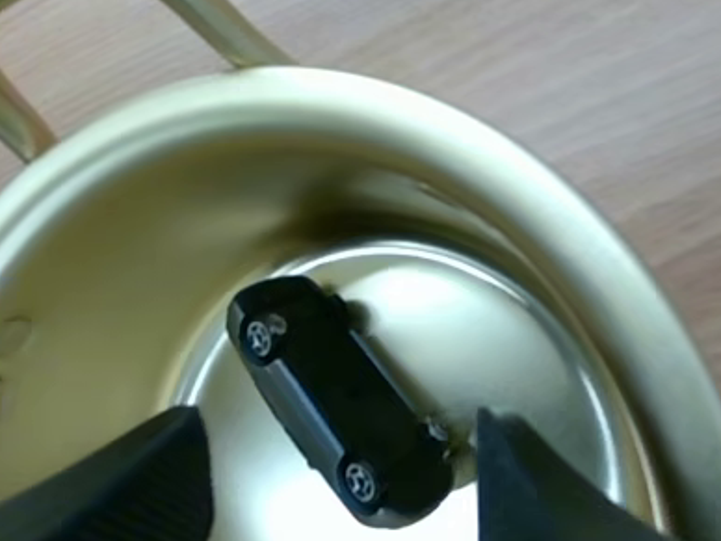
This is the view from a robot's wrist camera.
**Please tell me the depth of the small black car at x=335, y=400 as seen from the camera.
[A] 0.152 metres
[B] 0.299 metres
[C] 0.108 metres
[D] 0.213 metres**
A

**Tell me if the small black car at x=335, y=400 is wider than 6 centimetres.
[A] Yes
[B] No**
B

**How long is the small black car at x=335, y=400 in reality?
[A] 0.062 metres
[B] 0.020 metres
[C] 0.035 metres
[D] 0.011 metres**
A

